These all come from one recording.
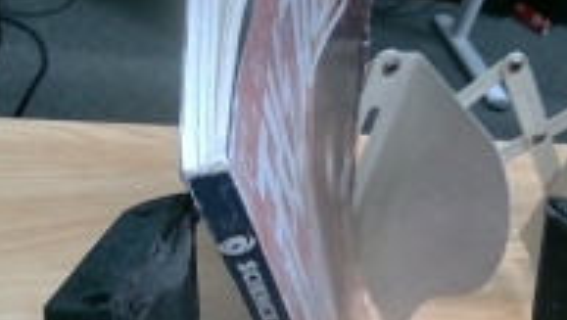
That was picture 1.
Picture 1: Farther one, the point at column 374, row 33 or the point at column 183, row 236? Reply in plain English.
That would be the point at column 374, row 33.
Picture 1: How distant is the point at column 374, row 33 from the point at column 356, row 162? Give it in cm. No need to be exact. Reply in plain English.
Close to 173 cm.
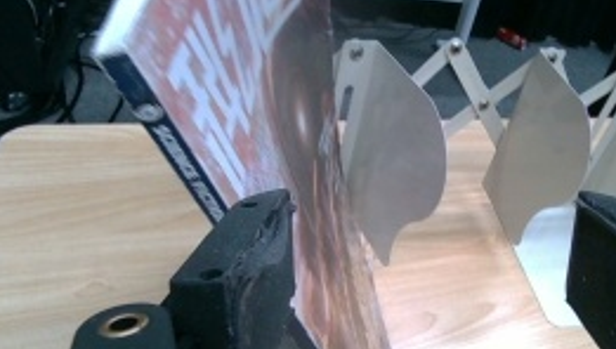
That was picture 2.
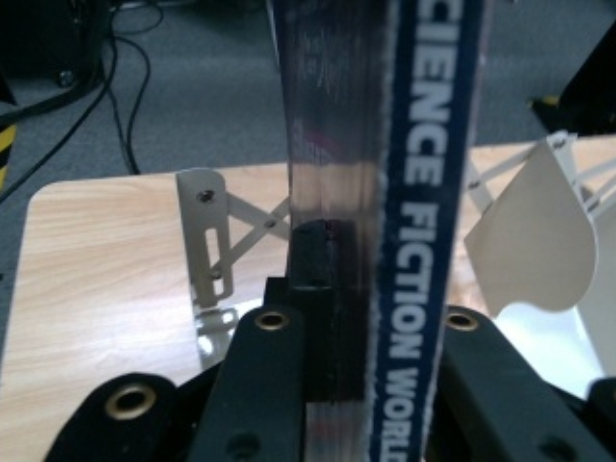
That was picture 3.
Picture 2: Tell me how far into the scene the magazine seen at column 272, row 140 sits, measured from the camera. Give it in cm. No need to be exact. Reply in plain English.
It's 20 cm away.
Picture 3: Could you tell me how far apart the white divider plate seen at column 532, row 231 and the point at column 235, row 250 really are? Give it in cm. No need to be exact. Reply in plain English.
It comes to 20 cm.
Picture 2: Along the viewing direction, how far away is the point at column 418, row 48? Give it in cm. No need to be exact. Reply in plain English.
About 212 cm.
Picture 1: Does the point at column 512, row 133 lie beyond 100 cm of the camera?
Yes
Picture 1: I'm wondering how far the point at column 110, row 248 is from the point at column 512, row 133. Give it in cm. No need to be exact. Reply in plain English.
It's about 174 cm.
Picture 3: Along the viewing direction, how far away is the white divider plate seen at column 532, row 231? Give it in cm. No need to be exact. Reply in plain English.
The camera is 29 cm from the white divider plate seen at column 532, row 231.
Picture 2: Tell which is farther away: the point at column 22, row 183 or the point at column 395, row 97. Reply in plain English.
The point at column 22, row 183 is further away.
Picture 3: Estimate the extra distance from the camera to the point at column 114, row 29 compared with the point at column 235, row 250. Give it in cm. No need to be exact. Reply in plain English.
Close to 121 cm.
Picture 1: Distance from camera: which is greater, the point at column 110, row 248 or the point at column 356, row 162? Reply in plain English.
The point at column 356, row 162 is the farther one.
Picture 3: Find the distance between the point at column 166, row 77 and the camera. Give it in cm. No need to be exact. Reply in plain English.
About 138 cm.
